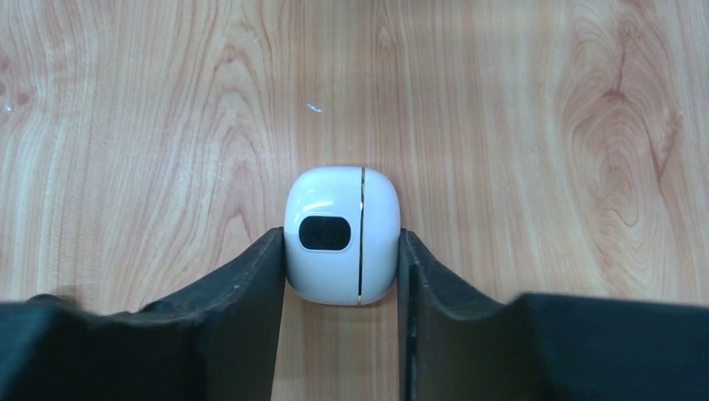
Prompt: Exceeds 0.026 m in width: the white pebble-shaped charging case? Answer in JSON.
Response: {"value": true}

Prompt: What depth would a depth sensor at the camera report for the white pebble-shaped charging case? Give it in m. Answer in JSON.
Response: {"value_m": 0.129}

